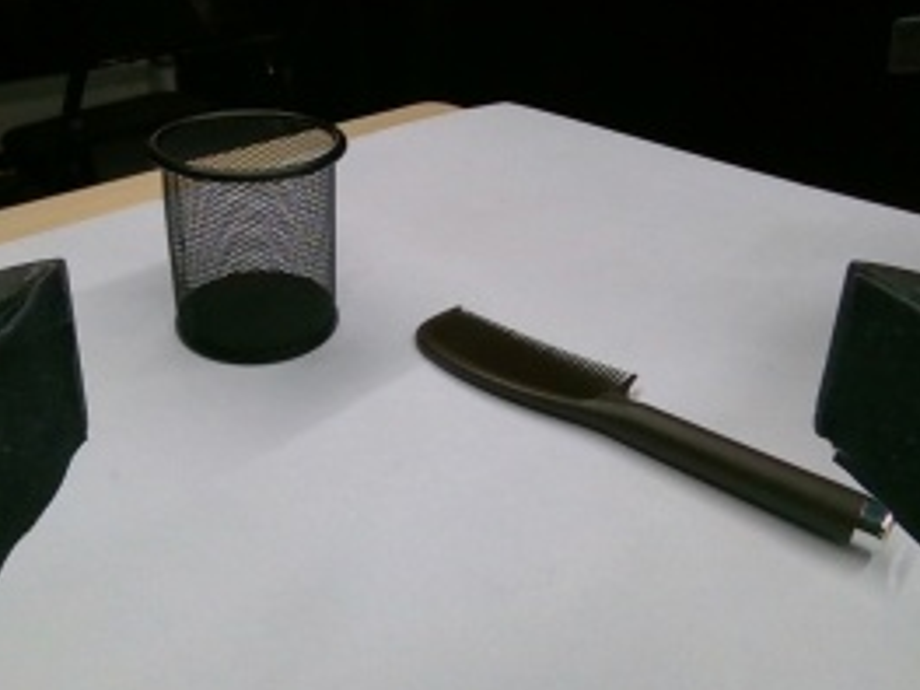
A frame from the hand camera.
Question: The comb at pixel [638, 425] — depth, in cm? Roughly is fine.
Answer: approximately 32cm

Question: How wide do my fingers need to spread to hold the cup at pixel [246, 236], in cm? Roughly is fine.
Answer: approximately 7cm

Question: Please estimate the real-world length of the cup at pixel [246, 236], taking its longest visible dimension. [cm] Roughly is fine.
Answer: approximately 13cm

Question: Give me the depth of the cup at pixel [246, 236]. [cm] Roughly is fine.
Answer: approximately 33cm

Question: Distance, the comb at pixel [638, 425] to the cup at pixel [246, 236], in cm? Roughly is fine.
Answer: approximately 19cm

